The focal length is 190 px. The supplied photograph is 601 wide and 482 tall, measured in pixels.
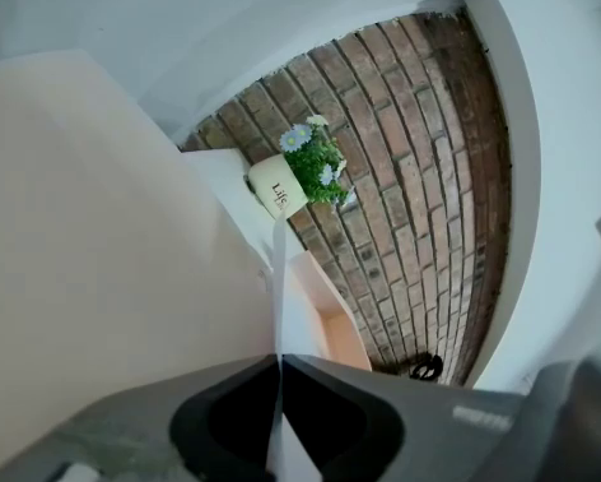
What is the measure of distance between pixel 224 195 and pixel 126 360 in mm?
205

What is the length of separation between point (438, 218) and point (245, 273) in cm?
56.7

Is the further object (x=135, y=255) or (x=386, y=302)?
(x=386, y=302)

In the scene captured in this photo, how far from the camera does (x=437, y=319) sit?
0.713 meters

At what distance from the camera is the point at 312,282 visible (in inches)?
10.33

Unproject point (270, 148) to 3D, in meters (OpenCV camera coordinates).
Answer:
(-0.061, -0.203, 0.398)

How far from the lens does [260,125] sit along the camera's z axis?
374 millimetres

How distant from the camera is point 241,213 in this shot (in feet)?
0.797

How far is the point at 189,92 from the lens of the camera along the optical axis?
252mm

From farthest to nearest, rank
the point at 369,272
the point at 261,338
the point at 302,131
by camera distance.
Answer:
the point at 369,272
the point at 302,131
the point at 261,338

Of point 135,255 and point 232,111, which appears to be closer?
point 135,255

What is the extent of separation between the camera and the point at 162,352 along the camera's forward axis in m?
0.062

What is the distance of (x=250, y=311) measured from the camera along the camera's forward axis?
0.149m

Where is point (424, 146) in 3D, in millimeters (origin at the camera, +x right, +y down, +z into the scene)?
(303, -231, 414)

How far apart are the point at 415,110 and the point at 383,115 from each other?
85 millimetres

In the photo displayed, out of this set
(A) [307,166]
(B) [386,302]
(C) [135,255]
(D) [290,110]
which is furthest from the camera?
(B) [386,302]

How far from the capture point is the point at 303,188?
357 millimetres

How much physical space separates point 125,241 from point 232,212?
157 mm

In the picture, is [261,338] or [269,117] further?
[269,117]

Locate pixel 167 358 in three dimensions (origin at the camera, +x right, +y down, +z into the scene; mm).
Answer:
(-57, 51, 62)

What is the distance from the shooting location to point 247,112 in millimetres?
359

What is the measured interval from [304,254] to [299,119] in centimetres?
30.6

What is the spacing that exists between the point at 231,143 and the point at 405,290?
676 millimetres
